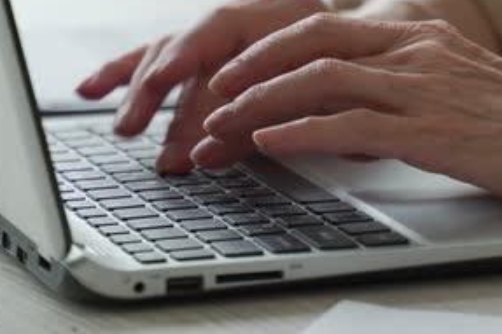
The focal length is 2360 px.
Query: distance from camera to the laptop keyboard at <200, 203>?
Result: Somewhere near 90.2 centimeters.
